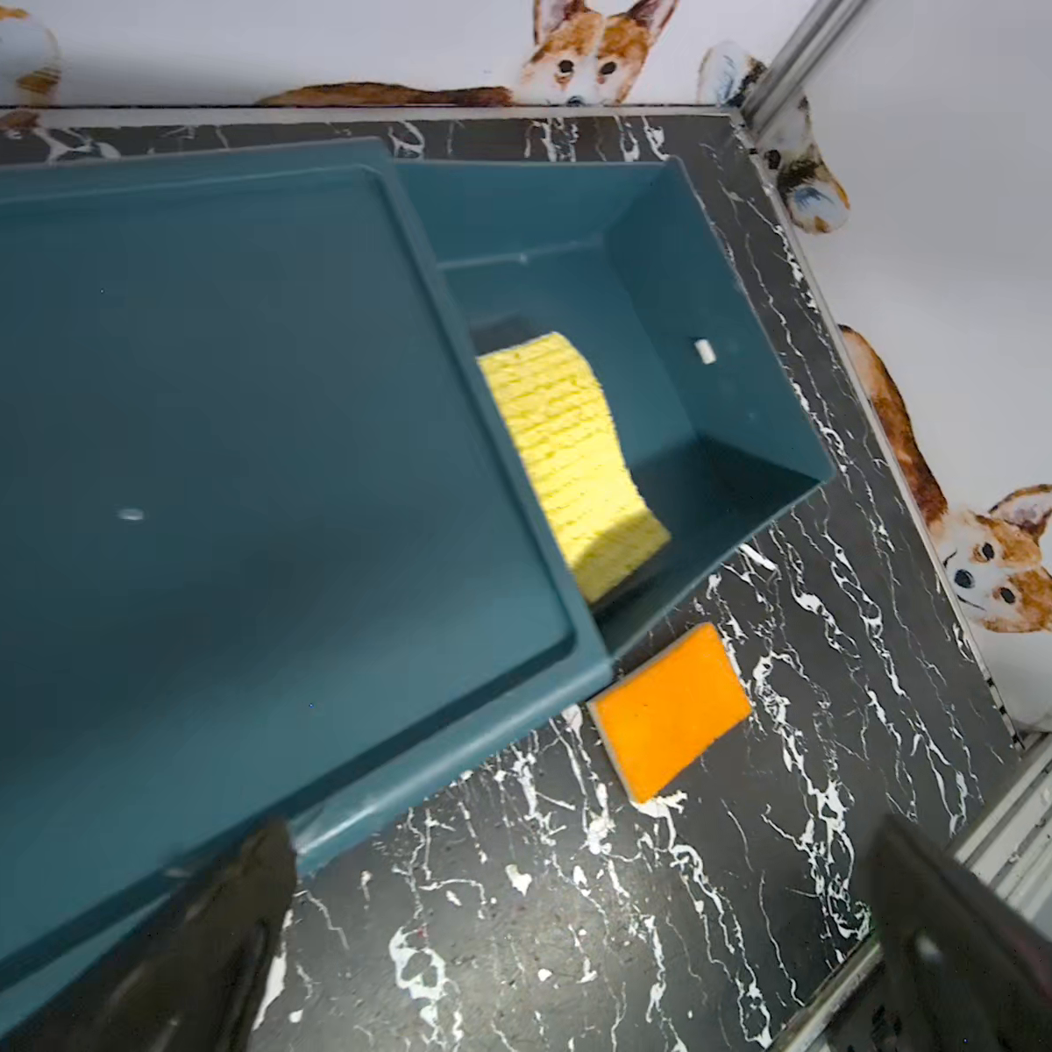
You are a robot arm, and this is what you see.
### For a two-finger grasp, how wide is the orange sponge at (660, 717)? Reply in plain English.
0.072 meters wide.

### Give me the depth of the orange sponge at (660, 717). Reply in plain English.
Roughly 0.410 meters.

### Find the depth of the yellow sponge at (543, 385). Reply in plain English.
Around 0.263 meters.

